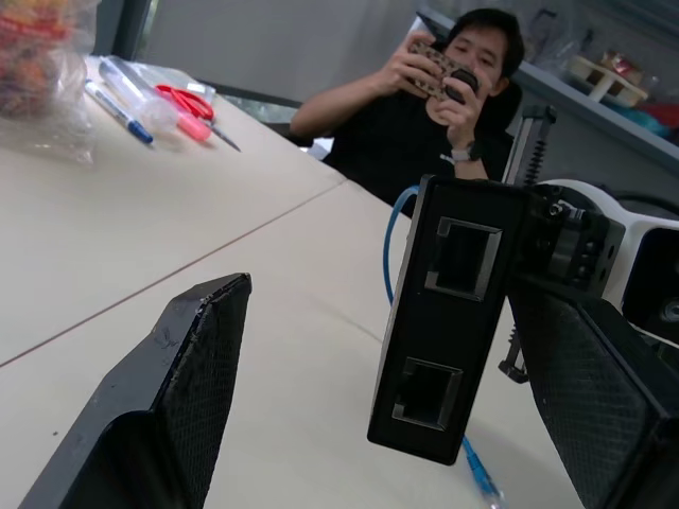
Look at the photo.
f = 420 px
Determine whether the small black box at x=450, y=318 is positioned at a distance of less than 55 mm from the camera. Return JSON. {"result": false}
Compare the surface at x=462, y=366 with the surface at x=291, y=198: which one is closer to the camera? Return JSON. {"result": "surface at x=462, y=366"}
Checking: how far is the surface at x=291, y=198 from the small black box at x=450, y=318, in millimetres? Roughly is fine. Return JSON. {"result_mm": 467}
